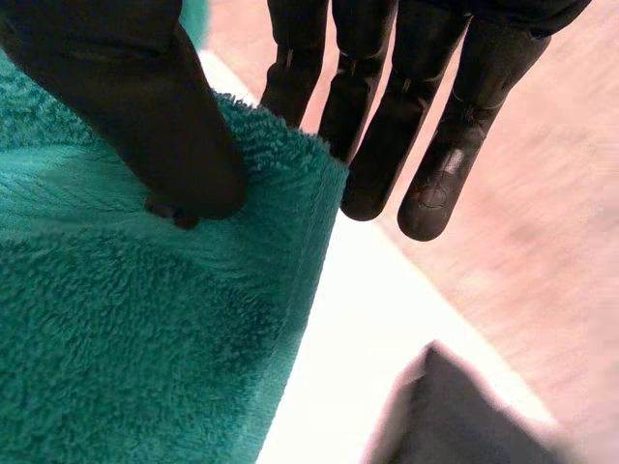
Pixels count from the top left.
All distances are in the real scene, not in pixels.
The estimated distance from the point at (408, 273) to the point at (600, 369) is 11 inches.
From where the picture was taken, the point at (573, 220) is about 20 inches away.
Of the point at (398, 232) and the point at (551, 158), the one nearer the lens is the point at (551, 158).
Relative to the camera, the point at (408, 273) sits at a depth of 24 inches.
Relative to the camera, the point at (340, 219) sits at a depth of 22 inches.
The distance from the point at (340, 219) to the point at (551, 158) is 12 inches.
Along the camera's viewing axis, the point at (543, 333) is 22 inches out.
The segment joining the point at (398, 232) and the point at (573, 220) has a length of 9 inches.
